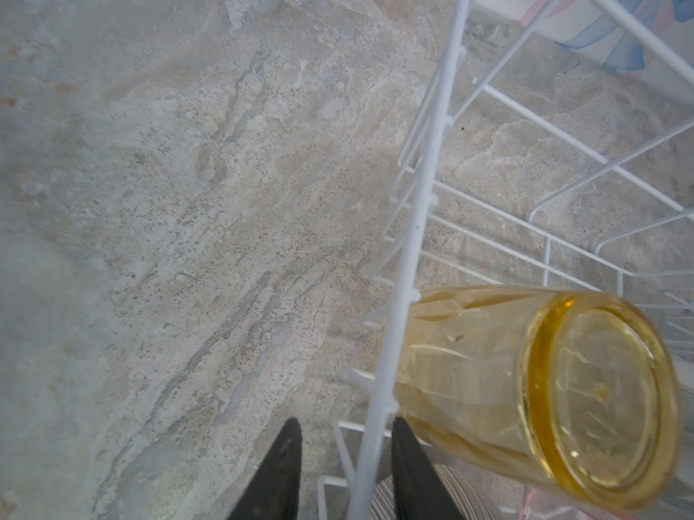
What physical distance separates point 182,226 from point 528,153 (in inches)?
11.42

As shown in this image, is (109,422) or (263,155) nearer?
(109,422)

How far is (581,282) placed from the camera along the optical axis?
0.851ft

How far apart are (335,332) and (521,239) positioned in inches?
7.02

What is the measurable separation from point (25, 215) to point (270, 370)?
143 mm

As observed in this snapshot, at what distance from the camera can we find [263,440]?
0.524 ft

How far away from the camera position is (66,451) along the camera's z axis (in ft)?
0.438

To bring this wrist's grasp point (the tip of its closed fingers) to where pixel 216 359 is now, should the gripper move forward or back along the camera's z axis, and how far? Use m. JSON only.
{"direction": "forward", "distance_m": 0.067}

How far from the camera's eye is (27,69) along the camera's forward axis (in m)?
0.158

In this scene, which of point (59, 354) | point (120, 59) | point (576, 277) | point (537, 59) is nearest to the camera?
point (59, 354)

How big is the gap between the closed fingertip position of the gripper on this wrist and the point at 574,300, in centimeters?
8.6

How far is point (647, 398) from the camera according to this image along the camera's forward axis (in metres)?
0.096

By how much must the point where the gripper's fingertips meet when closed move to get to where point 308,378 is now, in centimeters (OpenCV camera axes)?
(-2.2, 1.3, 8.0)

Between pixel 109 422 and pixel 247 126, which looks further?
pixel 247 126

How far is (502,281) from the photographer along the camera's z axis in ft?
0.769

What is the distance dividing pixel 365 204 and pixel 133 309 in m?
0.149

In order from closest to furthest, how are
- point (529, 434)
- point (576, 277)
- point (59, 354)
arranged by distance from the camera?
point (529, 434) < point (59, 354) < point (576, 277)

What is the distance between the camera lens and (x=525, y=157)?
268mm

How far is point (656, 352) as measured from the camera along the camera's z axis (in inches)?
3.89

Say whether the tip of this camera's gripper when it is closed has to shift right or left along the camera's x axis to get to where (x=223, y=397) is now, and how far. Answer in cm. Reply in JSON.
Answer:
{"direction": "left", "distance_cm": 6.7}

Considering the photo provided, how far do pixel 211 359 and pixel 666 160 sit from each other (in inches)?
20.02

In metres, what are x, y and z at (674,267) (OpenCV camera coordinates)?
(0.349, 0.007, 0.311)

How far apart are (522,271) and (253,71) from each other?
24.9 cm

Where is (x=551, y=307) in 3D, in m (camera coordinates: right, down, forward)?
(0.067, 0.015, 0.096)

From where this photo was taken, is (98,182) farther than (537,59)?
No

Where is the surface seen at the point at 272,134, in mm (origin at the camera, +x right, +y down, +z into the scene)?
(-49, -77, 194)

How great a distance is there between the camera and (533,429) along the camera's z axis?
8.5 centimetres
